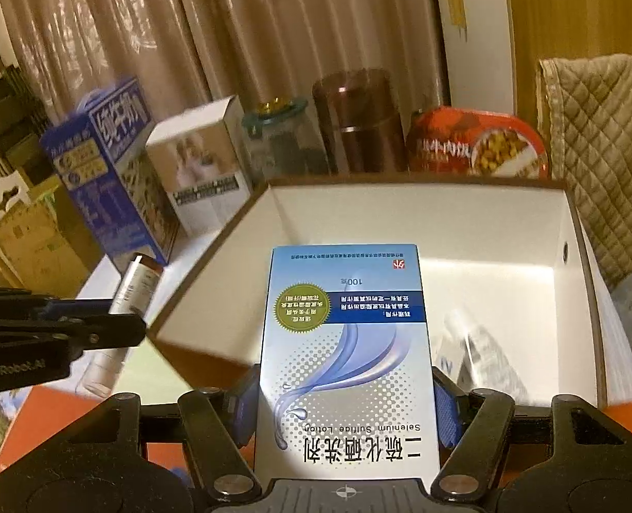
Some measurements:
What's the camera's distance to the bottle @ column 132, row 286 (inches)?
8.0
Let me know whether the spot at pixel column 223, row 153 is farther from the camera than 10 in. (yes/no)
yes
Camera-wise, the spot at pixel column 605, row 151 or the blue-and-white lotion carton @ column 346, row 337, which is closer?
blue-and-white lotion carton @ column 346, row 337
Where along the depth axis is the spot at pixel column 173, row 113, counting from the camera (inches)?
58.7
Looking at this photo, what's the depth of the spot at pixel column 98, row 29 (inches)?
48.8
